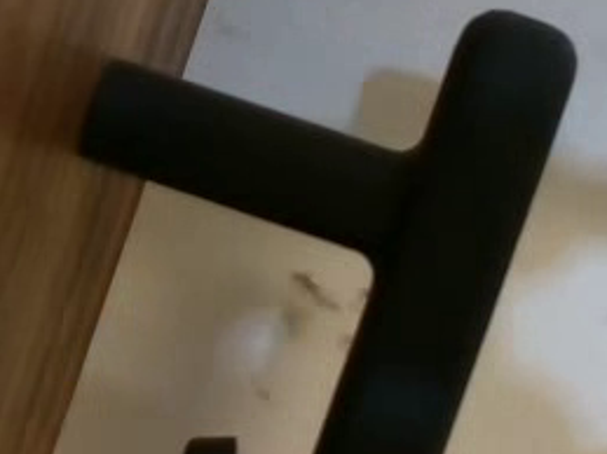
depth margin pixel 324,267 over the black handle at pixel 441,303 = 2.9 inches
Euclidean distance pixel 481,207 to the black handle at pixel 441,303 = 0.5 inches
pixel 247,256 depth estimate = 9.6 inches
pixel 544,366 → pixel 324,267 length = 1.6 inches
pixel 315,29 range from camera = 9.6 inches
